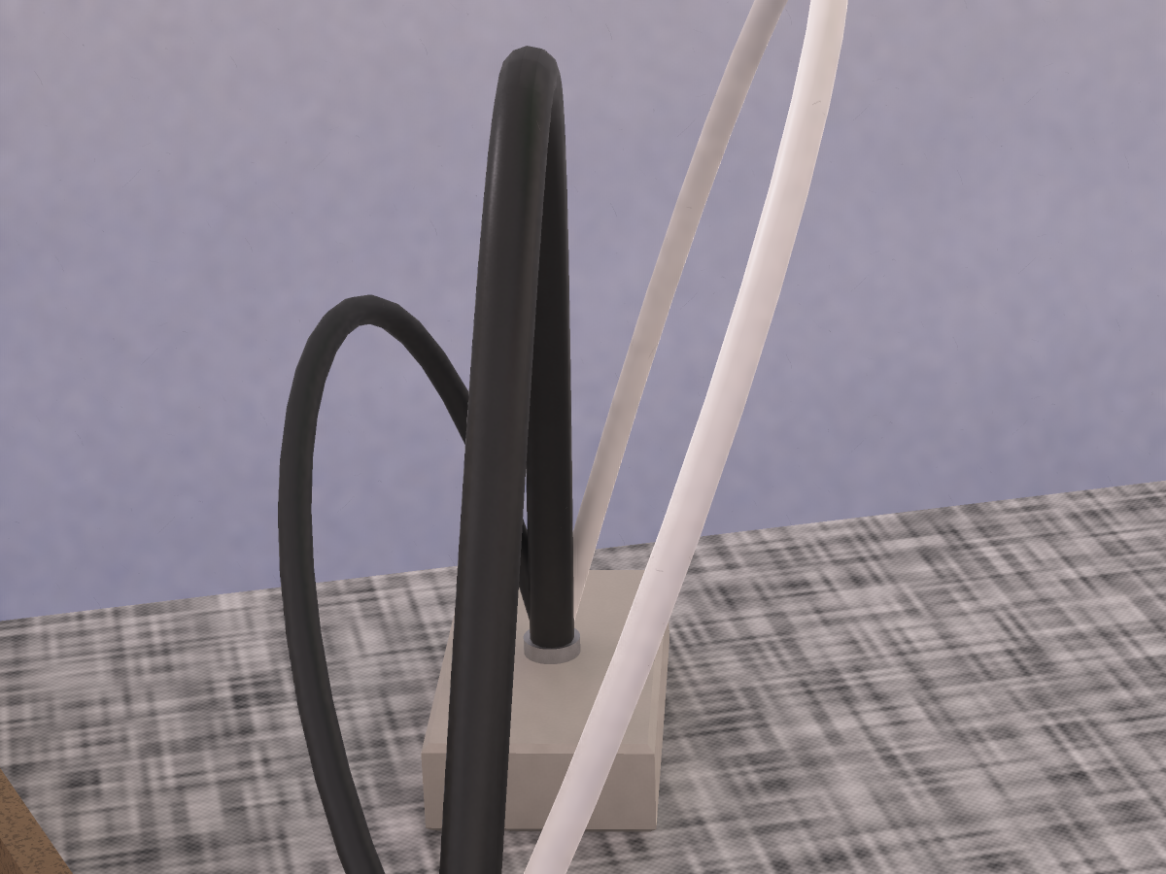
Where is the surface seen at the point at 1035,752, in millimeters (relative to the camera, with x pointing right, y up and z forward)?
(134, -94, 786)

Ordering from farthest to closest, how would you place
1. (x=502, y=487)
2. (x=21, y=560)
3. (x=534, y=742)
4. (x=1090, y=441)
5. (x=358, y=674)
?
(x=1090, y=441), (x=21, y=560), (x=358, y=674), (x=534, y=742), (x=502, y=487)

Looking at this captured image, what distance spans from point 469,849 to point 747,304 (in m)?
0.125

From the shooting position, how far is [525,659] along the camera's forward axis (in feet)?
2.589

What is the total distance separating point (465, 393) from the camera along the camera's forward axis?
0.744m

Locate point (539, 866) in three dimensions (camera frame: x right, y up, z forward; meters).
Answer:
(-0.009, -0.086, 0.528)

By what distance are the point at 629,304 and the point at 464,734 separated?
66.1 cm

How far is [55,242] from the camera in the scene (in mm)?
1123

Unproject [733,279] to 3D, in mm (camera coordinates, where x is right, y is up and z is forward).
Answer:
(68, 71, 1197)

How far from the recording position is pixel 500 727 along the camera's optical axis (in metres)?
0.543

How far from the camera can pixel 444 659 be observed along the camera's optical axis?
0.794 metres

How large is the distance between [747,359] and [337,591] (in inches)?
16.00

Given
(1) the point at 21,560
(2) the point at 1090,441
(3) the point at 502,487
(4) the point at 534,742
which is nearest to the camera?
(3) the point at 502,487

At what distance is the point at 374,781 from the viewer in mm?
782

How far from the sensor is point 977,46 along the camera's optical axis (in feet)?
3.871

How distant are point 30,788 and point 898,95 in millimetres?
561

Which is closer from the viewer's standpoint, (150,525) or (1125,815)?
(1125,815)

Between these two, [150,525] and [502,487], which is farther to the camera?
[150,525]

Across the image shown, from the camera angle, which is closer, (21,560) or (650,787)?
(650,787)

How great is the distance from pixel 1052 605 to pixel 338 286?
0.404 meters

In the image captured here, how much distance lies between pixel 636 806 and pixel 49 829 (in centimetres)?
17.0

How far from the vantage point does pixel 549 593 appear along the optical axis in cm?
77.4

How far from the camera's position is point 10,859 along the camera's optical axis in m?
0.608
